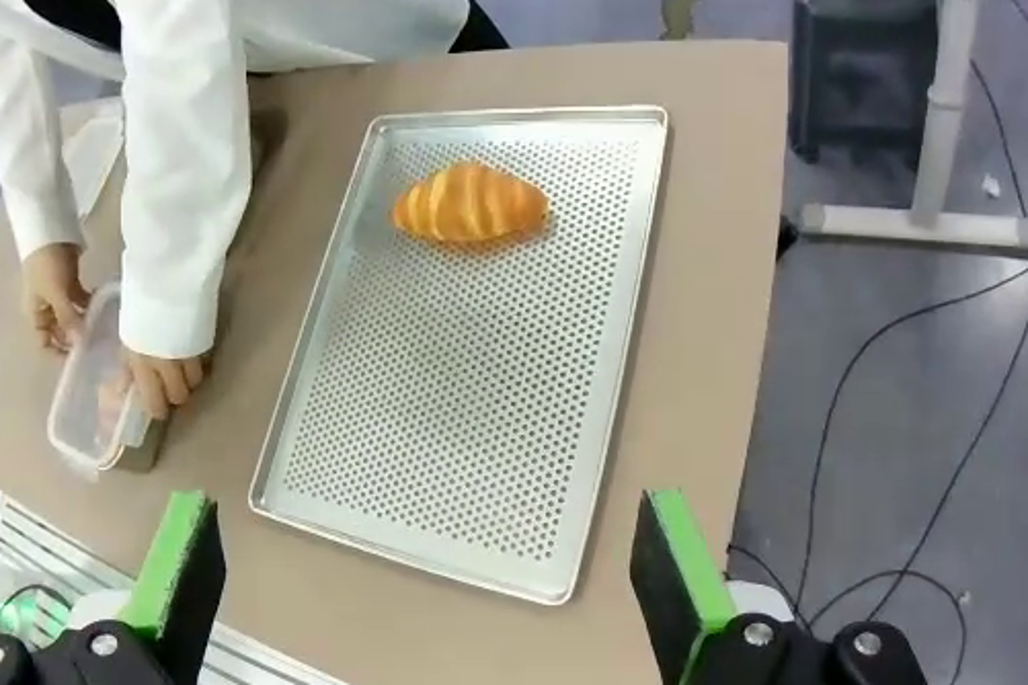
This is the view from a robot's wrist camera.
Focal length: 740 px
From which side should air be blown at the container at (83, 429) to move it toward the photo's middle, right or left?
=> left
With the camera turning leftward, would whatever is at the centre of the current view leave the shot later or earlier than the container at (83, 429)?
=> earlier
